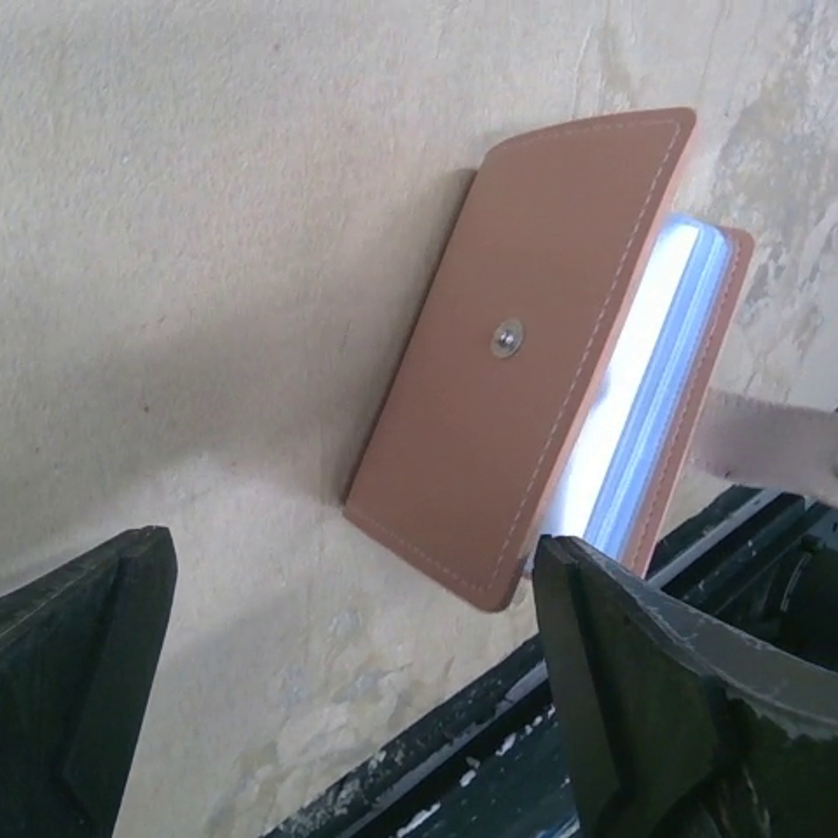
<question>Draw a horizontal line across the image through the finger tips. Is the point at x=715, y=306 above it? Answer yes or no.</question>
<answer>yes</answer>
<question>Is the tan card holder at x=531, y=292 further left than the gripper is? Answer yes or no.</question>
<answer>no</answer>
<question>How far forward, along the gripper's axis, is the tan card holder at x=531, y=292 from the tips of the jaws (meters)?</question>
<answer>roughly 0.057 meters</answer>
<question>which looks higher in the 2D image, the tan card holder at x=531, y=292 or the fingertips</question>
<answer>the tan card holder at x=531, y=292</answer>
